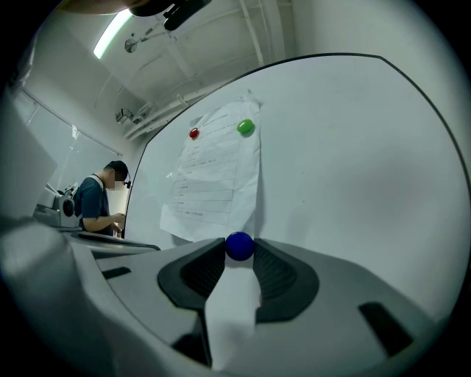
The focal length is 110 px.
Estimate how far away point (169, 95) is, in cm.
169.7
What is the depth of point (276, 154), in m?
0.142
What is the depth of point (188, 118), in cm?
33.3
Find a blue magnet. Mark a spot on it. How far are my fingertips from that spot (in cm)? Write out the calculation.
Where the fingertips would meet: pixel (230, 239), depth ~ 10.7 cm
Blue magnet: pixel (239, 245), depth ~ 9.6 cm
Ahead = object depth - fingertip depth = 9.6 - 10.7 = -1.1 cm
Right of the fingertips ~ 0.9 cm
Down from the fingertips ~ 0.1 cm
Straight-line distance = sqrt(ahead**2 + right**2 + down**2) = sqrt((-1.1)**2 + 0.9**2 + 0.1**2) = 1.4 cm
